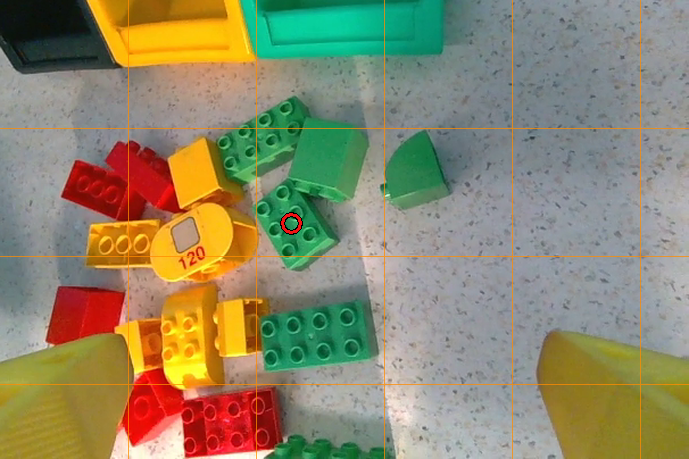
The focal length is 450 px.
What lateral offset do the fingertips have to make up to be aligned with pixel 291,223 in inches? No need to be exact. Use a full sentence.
Centering the tool tip on pixel 291,223 calls for a sideways translation of 1 in left.
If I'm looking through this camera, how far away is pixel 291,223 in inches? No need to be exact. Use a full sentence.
The distance from the camera to pixel 291,223 is 11 in.
